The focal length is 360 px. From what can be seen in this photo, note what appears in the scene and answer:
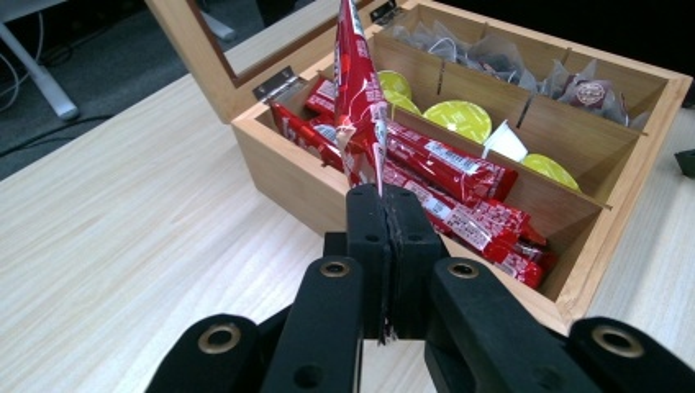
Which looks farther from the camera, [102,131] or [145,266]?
[102,131]

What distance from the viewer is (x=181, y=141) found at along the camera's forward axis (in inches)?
13.71

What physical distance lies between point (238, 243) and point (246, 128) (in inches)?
3.54

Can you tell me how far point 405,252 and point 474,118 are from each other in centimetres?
22.4

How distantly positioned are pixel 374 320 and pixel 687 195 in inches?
12.72

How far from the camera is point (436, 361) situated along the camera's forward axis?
0.075 meters

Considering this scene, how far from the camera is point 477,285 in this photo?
0.224 feet

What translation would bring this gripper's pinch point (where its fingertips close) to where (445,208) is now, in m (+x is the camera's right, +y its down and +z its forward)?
(0.045, -0.001, 0.084)

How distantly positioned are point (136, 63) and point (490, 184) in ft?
6.368

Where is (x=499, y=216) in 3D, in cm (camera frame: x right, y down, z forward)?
(8.6, 1.1, 20.2)

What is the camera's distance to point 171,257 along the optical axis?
0.270m

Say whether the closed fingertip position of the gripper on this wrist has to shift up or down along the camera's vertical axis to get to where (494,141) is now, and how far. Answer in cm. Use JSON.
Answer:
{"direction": "up", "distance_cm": 4.6}

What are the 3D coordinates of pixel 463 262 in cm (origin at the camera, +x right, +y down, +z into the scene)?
(2.5, 1.4, 7.6)

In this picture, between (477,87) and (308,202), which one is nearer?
(308,202)

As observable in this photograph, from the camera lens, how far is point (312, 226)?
0.893 ft

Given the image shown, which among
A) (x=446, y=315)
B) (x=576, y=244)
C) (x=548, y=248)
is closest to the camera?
(x=446, y=315)

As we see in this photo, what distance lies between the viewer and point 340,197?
0.684 feet

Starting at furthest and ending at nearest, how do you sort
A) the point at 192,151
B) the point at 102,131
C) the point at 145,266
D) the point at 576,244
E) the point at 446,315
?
the point at 102,131 > the point at 192,151 > the point at 145,266 > the point at 576,244 > the point at 446,315

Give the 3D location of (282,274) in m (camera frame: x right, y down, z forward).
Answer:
(-0.047, 0.056, 0.256)

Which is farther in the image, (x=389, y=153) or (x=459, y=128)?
(x=459, y=128)

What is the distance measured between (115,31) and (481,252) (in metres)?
2.331

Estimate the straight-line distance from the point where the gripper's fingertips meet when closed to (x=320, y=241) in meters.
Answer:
0.162

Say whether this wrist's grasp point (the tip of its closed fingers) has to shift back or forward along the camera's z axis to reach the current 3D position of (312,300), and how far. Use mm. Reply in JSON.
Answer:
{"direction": "back", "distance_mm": 50}

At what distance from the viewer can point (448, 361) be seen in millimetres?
73

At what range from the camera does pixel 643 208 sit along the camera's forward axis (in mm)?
272

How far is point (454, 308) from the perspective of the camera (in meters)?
0.063

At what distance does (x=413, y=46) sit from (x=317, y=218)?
164 millimetres
